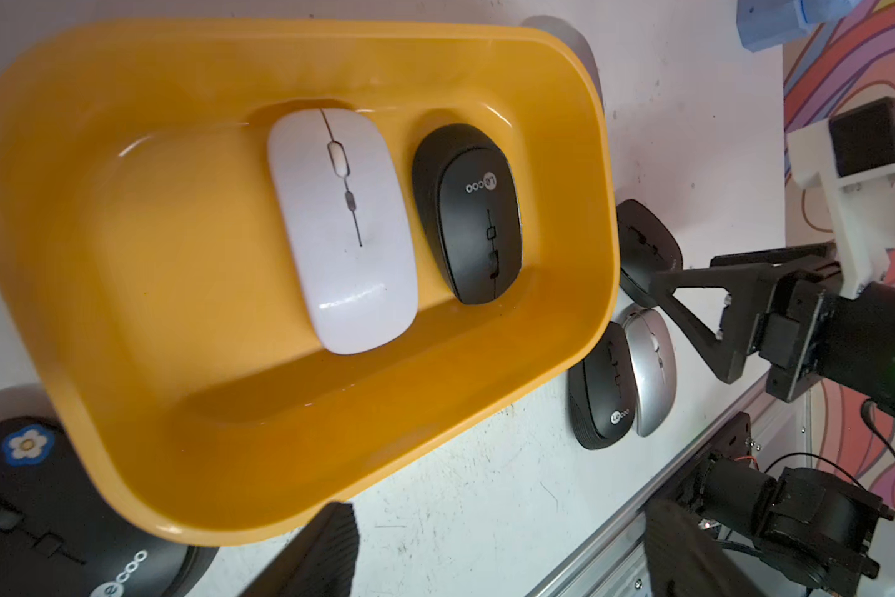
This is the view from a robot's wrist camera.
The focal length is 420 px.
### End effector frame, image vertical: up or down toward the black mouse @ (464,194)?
up

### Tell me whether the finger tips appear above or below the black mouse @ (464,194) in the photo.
below

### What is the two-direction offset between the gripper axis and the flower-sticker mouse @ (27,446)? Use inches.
left: 6.5 in, down: 1.0 in

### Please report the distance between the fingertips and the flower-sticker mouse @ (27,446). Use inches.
6.8 in

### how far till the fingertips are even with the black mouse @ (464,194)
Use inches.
6.3 in

